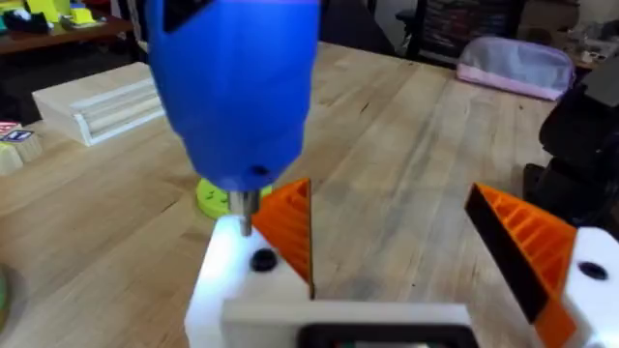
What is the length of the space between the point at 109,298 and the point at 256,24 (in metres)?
0.33

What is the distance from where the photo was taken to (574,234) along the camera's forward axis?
0.12 m

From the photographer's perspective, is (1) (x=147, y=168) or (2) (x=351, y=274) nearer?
(2) (x=351, y=274)

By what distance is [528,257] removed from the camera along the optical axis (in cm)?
12.2

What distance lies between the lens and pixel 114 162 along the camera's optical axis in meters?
0.49

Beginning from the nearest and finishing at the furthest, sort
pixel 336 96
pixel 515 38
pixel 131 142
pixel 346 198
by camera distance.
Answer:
pixel 346 198 → pixel 131 142 → pixel 336 96 → pixel 515 38

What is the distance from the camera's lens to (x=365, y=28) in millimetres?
2182

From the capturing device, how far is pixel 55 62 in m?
2.96

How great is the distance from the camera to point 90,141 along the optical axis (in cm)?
52.0

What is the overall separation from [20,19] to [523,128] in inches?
62.98

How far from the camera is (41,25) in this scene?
4.158 feet

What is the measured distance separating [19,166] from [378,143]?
20.32 inches

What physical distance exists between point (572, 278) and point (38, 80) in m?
3.40

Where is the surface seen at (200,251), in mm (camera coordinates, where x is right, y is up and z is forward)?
(-113, -79, 373)

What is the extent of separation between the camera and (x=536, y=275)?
0.379 feet

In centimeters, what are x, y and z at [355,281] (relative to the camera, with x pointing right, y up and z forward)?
(4.9, -10.6, 35.7)

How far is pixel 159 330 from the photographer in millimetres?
302

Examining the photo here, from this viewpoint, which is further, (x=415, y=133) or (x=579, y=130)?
(x=415, y=133)

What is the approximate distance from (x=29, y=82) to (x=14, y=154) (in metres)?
2.81

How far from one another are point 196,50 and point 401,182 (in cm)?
45.3

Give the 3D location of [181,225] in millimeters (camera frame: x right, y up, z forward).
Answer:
(-143, -55, 402)

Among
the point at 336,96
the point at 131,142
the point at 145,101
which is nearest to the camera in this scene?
the point at 131,142

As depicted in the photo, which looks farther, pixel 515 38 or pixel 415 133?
pixel 515 38
